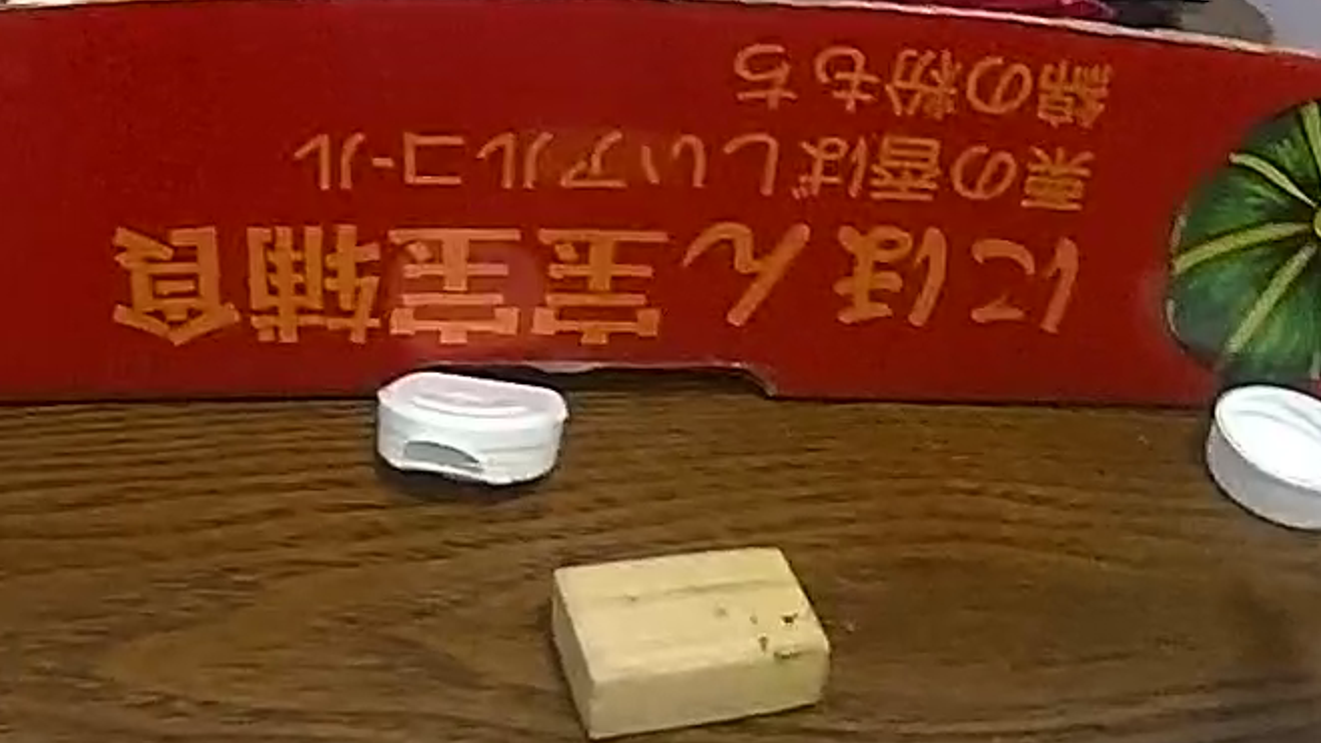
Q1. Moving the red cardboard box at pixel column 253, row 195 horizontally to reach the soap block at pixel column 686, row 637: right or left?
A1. Right

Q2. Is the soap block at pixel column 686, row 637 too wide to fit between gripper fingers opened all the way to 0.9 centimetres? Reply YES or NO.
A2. YES

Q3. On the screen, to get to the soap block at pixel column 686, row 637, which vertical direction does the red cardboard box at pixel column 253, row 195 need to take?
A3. Down

